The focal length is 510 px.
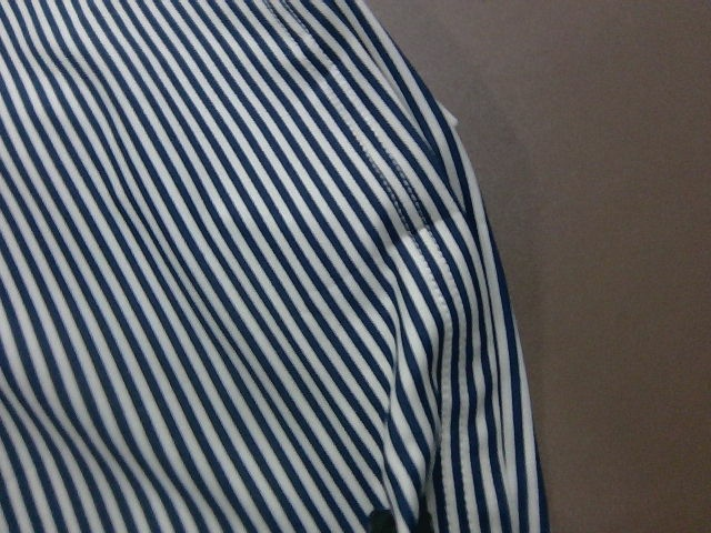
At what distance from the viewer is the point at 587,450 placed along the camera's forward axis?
166 mm

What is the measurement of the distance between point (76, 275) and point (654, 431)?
0.672 feet

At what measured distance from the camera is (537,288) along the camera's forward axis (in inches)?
7.24

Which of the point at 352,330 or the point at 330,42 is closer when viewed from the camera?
the point at 352,330

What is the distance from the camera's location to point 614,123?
0.674ft

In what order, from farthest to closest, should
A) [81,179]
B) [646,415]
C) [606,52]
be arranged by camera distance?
[606,52] → [81,179] → [646,415]

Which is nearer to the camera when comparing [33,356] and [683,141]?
[33,356]

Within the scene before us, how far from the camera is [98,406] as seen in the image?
6.63 inches

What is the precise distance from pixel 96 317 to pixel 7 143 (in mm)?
80

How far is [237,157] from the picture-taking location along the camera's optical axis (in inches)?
7.54

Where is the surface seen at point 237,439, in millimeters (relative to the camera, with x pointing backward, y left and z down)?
(-169, 39, 57)

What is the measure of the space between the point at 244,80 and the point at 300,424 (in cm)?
13.2

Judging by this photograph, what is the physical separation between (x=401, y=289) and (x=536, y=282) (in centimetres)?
5.1

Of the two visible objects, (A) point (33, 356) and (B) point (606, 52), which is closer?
(A) point (33, 356)

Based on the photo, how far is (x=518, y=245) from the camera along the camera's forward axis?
0.189 m

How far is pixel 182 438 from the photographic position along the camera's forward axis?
167mm

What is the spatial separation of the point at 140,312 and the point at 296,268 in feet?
0.185

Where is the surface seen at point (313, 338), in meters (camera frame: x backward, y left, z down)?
(-0.176, 0.015, 0.025)

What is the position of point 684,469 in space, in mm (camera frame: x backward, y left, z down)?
(-163, -105, 65)

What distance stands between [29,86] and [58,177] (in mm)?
42

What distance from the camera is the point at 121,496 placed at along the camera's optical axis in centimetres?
16.4

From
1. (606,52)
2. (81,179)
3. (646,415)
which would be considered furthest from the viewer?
(606,52)

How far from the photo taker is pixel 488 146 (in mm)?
204
